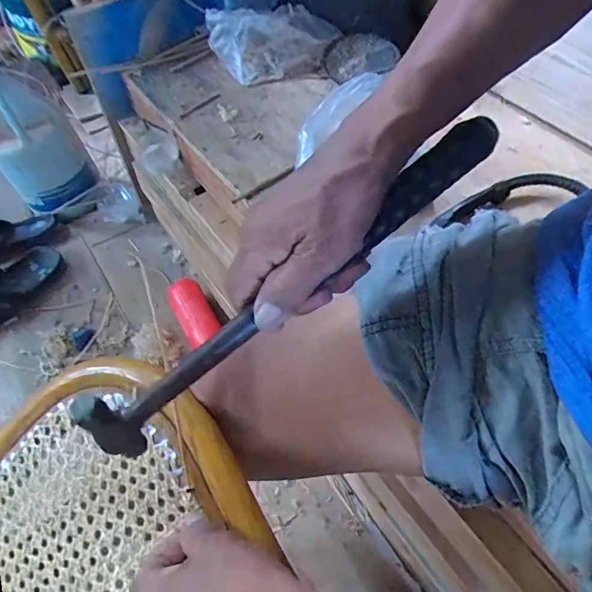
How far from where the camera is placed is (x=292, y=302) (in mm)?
258

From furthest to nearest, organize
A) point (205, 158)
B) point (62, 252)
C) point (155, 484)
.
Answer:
point (62, 252), point (205, 158), point (155, 484)

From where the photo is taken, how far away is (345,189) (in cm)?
24.6

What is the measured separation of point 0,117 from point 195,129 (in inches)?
16.67

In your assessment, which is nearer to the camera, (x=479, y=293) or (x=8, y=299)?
(x=479, y=293)

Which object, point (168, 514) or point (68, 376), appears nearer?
point (168, 514)

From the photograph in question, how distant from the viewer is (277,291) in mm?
255

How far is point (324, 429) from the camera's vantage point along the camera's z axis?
32.7cm

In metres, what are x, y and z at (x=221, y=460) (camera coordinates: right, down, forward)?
(-0.051, 0.114, 0.324)

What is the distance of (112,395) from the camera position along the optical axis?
1.193ft

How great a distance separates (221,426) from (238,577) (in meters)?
0.121

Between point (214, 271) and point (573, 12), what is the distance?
0.536 meters

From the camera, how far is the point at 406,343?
31.0 centimetres

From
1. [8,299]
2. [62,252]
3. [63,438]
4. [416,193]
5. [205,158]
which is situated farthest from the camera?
[62,252]

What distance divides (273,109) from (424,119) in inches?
15.33

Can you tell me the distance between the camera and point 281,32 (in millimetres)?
670

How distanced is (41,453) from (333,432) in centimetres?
24.4

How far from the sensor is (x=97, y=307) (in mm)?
799

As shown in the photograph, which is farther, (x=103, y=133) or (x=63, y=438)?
(x=103, y=133)

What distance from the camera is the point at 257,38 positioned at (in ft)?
2.183

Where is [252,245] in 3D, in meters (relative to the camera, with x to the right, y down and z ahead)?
(-0.023, -0.027, 0.256)

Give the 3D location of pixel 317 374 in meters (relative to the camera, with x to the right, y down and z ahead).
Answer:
(0.015, 0.055, 0.332)

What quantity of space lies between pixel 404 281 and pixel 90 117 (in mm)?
1058
